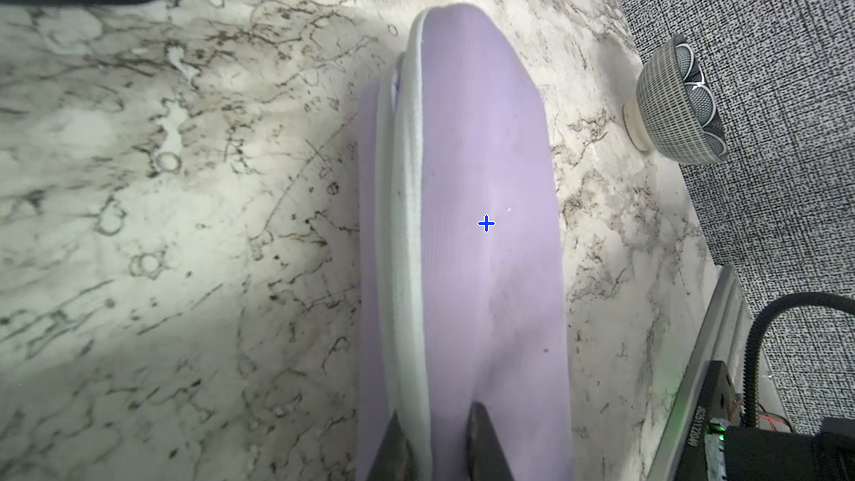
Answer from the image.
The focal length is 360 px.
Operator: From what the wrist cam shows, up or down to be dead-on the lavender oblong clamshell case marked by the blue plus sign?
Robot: Looks like up.
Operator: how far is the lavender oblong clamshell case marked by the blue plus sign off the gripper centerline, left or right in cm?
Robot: 1.6 centimetres to the right, approximately.
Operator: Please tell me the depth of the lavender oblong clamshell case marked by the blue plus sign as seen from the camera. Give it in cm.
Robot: That's 10.6 centimetres.
